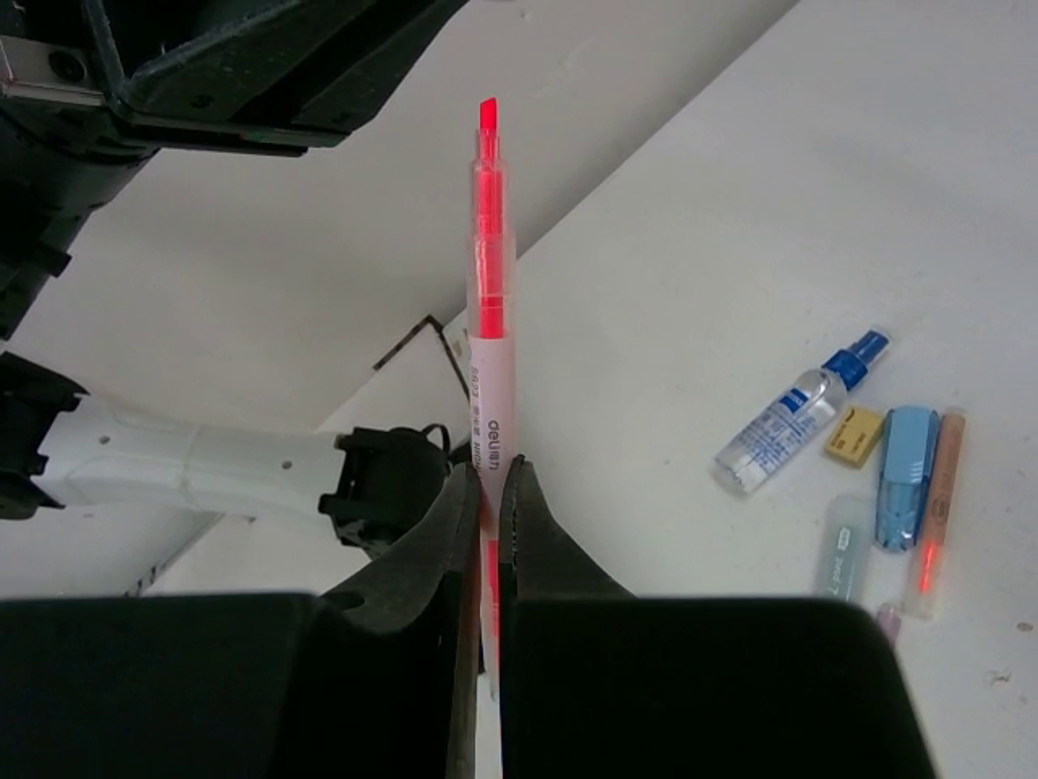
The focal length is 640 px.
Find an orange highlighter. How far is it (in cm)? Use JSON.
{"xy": [920, 599], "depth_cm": 32.7}
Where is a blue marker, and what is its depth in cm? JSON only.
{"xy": [913, 426], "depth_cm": 36.1}
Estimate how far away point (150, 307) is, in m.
0.619
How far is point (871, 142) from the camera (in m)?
0.492
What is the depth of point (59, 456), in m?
0.410
